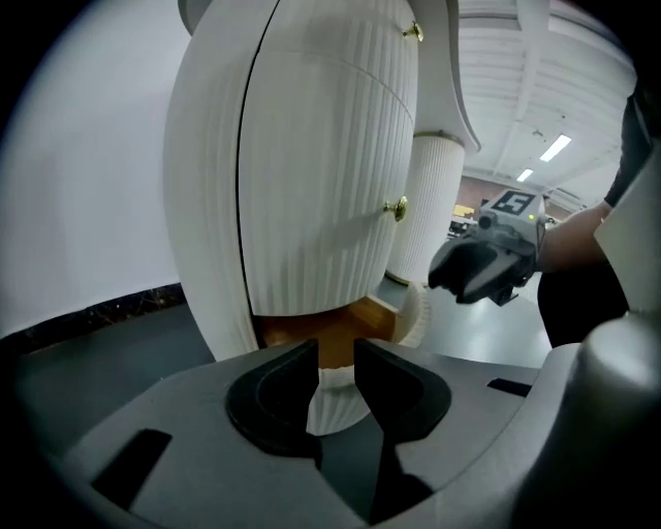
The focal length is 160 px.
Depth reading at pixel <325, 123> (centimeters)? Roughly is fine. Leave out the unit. 9
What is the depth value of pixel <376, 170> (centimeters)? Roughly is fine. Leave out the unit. 12
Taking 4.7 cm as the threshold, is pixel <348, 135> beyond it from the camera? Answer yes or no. yes
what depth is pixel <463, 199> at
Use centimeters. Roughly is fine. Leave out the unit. 440
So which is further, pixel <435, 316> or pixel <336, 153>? pixel <435, 316>
